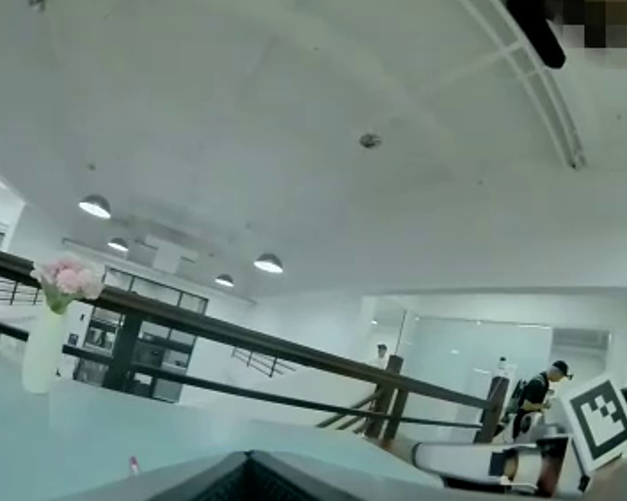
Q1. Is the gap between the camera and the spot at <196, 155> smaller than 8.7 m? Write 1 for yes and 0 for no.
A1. 1

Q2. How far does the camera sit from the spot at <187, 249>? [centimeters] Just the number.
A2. 627.0

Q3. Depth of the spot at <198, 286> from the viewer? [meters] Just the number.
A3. 6.441

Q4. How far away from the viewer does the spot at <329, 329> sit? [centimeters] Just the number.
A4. 494.0

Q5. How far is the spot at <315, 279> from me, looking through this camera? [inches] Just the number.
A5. 210.2

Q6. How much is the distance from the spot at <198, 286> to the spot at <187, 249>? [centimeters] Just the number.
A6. 101.1

